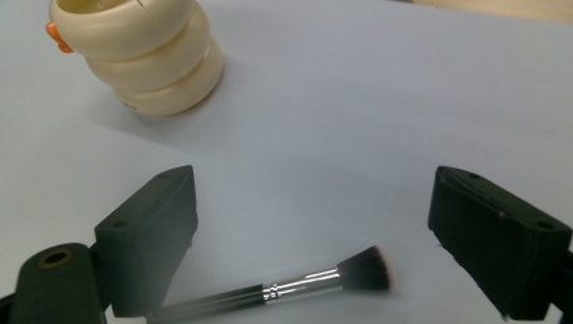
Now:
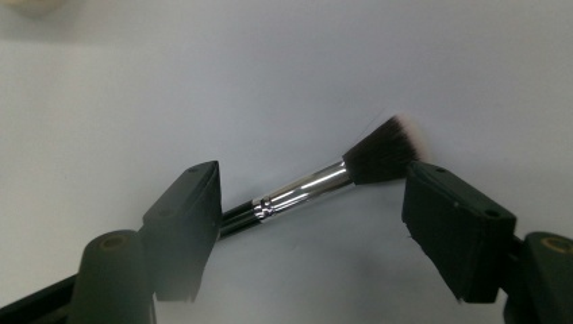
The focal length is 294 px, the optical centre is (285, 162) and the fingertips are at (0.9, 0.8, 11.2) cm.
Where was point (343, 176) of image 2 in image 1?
[335, 278]
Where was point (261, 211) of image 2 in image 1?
[268, 294]
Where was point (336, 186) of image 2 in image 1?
[328, 286]
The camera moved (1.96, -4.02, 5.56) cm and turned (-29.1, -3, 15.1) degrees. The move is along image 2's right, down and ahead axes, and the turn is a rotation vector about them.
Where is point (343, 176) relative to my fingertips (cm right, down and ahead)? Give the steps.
Match in image 1: (335, 278)
Lens distortion: small
Corrected for the turn = (335, 278) rotated by (29.1, 3, -15.1) degrees = (356, 107)
Parallax in y = 107 − 176 = -69 px
Pixels from centre = 107 − 162 = -55 px
Depth = (focal length × move down − pixels from centre × move ahead) / parallax = (294 × (-4.02) − (-55) × 5.56) / (-69) = (-1181.88 − (-305.8)) / (-69) = -876.08 / (-69) = 12.7 cm
Right of the camera = (x − centre x) × depth / focal length = (343 − 285) × 12.7 / 294 = 2.5 cm
Down from the camera = (y − centre y) × depth / focal length = (176 − 162) × 12.7 / 294 = 0.6 cm
Offset = (right, down, depth) − fingertips = (2.5, 0.6, 12.7) − (0.9, 0.8, 11.2) = (1.6, -0.2, 1.5) cm
Would closing now pinch that exact spot? maybe
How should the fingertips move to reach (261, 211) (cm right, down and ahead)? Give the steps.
Match in image 1: (268, 294)
Lens distortion: small
Corrected for the turn = (268, 294) rotated by (29.1, 3, -15.1) degrees = (297, 136)
Parallax in y = 136 − 211 = -75 px
Pixels from centre = 136 − 162 = -26 px
Depth = (focal length × move down − pixels from centre × move ahead) / parallax = (294 × (-4.02) − (-26) × 5.56) / (-75) = (-1181.88 − (-144.56)) / (-75) = -1037.32 / (-75) = 13.8 cm
Right of the camera = (x − centre x) × depth / focal length = (261 − 285) × 13.8 / 294 = -1.1 cm
Down from the camera = (y − centre y) × depth / focal length = (211 − 162) × 13.8 / 294 = 2.3 cm
Offset = (right, down, depth) − fingertips = (-1.1, 2.3, 13.8) − (0.9, 0.8, 11.2) = (-2.0, 1.5, 2.6) cm
Would closing now pinch that exact spot? no
